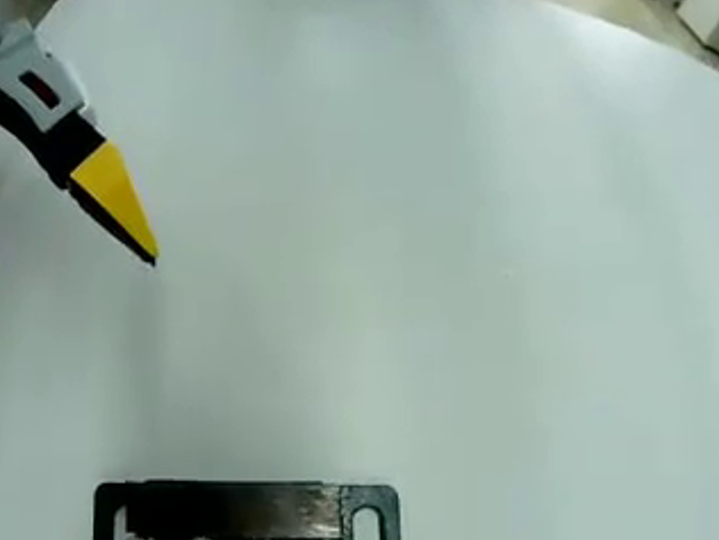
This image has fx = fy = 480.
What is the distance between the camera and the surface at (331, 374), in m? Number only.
0.228

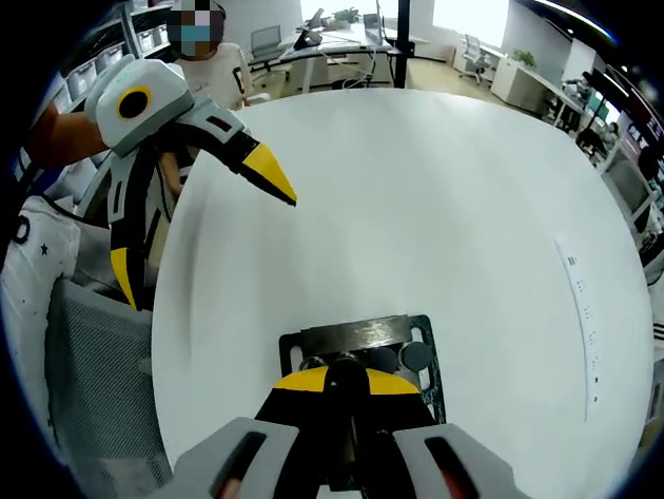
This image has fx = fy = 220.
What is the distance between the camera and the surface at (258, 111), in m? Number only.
0.414

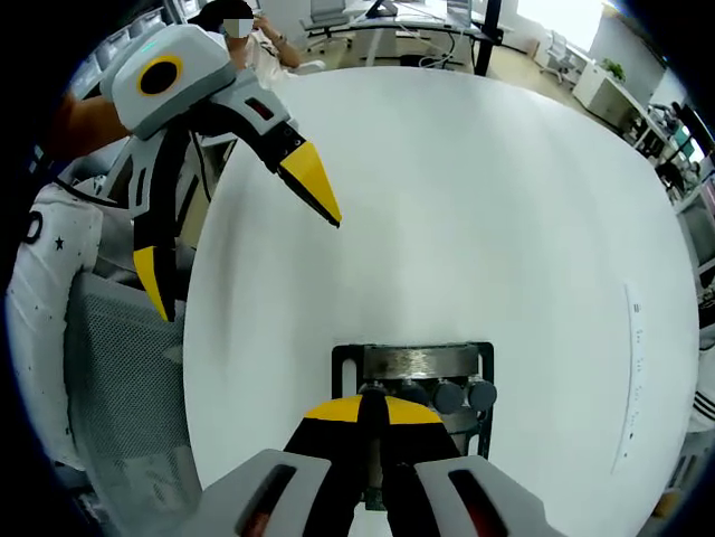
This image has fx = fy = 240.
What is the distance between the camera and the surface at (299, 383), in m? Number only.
0.190

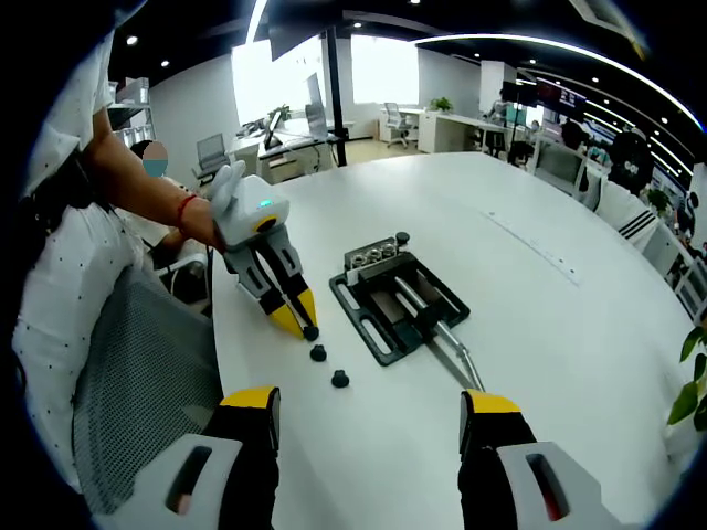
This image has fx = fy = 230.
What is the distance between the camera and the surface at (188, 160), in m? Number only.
2.903

